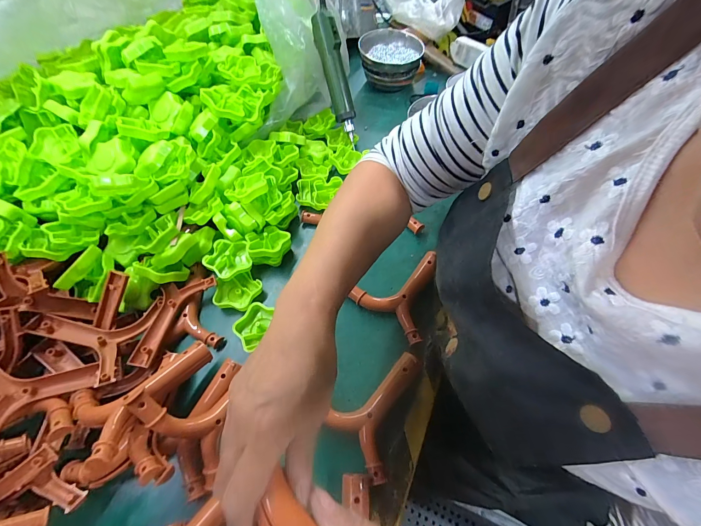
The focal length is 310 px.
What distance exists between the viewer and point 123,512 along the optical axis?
333mm

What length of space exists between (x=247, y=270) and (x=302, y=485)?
328mm

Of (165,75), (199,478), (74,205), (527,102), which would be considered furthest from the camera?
(165,75)

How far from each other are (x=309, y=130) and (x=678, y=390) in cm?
63.0

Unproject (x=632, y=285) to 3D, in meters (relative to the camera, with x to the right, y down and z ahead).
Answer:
(0.164, 0.013, 0.179)

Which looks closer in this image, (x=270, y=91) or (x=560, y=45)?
(x=560, y=45)

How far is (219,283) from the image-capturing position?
1.498 feet

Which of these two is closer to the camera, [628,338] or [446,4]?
[628,338]

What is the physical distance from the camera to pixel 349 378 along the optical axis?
1.330 feet

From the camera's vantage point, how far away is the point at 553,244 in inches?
8.53

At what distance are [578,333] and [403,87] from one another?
0.681 m

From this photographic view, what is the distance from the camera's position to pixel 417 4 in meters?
0.735

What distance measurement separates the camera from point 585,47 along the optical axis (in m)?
0.183

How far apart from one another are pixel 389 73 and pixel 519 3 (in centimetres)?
28.5

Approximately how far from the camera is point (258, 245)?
0.484 meters

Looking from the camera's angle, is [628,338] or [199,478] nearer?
[628,338]

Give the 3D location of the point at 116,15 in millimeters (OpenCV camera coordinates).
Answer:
(-409, -430, 532)

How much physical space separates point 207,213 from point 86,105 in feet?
0.806

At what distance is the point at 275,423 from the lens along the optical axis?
0.186 meters

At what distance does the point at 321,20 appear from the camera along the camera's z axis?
0.521 metres

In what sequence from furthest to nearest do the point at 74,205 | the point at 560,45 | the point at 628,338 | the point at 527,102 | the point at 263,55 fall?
1. the point at 263,55
2. the point at 74,205
3. the point at 527,102
4. the point at 560,45
5. the point at 628,338

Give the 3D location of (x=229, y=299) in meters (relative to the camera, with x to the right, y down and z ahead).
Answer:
(-0.182, 0.054, 0.458)

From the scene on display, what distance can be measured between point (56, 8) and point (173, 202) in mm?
365
